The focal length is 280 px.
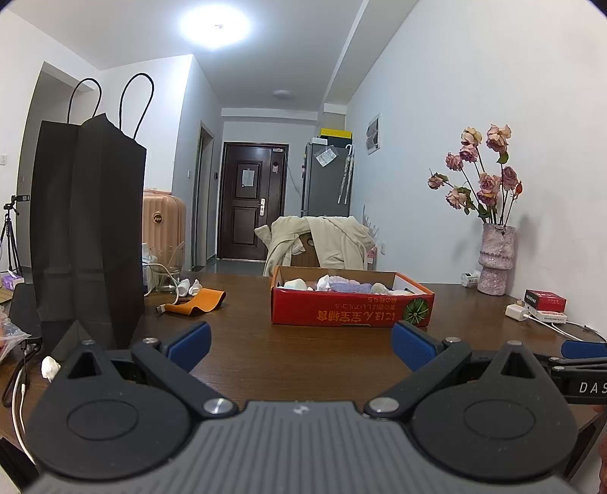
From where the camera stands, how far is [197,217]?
4.00m

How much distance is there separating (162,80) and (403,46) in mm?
2510

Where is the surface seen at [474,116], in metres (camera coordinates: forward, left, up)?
(0.977, -0.758, 0.609)

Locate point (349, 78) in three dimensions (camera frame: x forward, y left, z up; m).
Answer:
(2.807, -0.535, 2.025)

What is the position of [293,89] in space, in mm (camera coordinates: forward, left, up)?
(3542, 130, 2327)

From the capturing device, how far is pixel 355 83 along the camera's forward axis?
289.1 centimetres

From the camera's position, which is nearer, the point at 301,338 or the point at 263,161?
the point at 301,338

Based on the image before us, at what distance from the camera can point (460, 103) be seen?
106.9cm

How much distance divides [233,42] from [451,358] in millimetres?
3232

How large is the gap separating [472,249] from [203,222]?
3848 mm

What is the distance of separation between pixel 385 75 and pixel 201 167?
9.815 ft

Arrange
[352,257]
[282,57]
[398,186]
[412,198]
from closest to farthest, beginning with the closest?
[352,257] → [412,198] → [398,186] → [282,57]

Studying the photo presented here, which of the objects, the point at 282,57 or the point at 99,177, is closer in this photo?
the point at 99,177

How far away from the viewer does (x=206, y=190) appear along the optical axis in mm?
4130

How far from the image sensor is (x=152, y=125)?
2526 millimetres

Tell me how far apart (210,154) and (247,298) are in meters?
4.03

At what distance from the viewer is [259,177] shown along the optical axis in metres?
4.84

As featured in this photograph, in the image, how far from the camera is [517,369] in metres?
0.07

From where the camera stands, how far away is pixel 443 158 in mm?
1286

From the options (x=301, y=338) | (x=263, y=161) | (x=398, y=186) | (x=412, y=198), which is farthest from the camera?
(x=263, y=161)

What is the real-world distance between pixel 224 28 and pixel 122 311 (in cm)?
283.1

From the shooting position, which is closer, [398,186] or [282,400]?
[282,400]

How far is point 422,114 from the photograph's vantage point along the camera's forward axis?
1.48m
